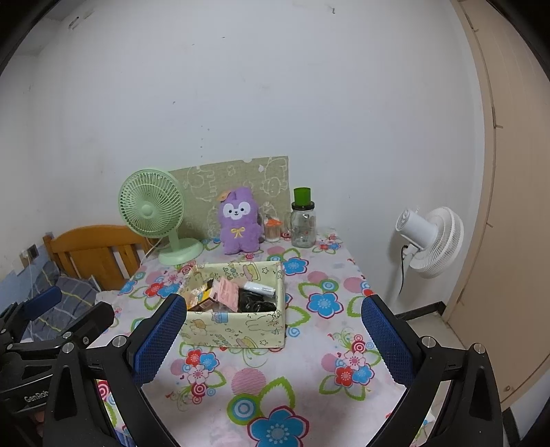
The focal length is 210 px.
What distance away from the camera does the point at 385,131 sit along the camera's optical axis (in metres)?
0.656

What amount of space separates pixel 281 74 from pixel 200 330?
0.773 m

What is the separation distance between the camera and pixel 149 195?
507 millimetres

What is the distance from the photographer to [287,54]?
53.5cm

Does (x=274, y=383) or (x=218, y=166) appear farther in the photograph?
(x=218, y=166)

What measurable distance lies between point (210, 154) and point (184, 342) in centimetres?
59.9

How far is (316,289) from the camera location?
49.3 centimetres

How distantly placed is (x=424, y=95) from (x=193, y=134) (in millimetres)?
956

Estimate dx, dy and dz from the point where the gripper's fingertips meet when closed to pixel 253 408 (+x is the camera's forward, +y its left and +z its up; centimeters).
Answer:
(11.1, 3.1, -22.5)

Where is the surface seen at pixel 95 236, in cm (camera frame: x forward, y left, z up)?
(75.6, 85.9, -0.3)

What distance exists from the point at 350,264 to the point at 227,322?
1.294 feet

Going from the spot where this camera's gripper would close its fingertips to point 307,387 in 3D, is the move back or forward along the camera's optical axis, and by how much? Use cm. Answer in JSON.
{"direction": "forward", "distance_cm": 14.0}

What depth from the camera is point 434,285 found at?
1.012 m

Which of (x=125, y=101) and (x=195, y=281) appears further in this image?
(x=125, y=101)

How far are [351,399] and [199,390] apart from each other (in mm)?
244

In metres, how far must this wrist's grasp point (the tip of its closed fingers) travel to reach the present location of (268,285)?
0.332

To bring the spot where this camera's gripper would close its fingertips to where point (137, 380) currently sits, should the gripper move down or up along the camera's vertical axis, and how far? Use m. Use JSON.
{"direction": "down", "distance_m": 0.019}

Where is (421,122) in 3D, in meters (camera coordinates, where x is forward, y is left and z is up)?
(0.627, -0.621, 0.474)

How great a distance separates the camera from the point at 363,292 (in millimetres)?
461

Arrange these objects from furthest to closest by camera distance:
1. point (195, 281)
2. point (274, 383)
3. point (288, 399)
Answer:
point (195, 281) > point (274, 383) > point (288, 399)

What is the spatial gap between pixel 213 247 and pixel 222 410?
0.569 metres

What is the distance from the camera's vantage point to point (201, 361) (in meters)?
0.325

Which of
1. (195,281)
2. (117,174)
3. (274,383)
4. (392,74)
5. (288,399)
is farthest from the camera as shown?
(117,174)

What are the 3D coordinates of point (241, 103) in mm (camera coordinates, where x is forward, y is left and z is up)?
(614, 107, 449)

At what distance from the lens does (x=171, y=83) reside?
554 millimetres

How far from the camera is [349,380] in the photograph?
0.879ft
